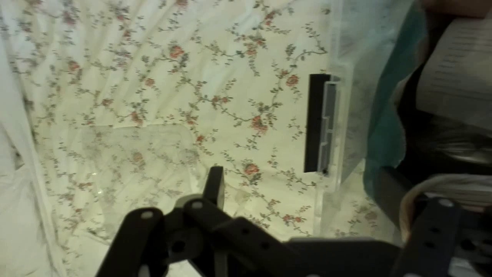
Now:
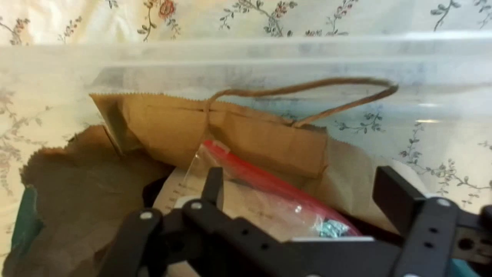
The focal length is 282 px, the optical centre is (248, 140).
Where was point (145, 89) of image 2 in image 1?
out of view
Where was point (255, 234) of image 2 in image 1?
on the gripper
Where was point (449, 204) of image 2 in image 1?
on the gripper
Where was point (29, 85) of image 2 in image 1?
out of view
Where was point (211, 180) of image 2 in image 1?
on the gripper
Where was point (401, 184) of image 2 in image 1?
on the gripper
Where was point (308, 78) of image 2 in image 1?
out of view
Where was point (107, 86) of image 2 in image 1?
out of view
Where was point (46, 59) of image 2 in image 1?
out of view
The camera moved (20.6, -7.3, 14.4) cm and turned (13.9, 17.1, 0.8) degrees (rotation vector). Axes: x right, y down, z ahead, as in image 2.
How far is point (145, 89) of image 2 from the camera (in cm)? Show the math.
Same point in image 1: out of view, so can't triangulate
Depth ≈ 38.3 cm
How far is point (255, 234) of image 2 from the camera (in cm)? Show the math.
Same point in image 1: it moves with the camera, so can't triangulate
Depth ≈ 9.1 cm
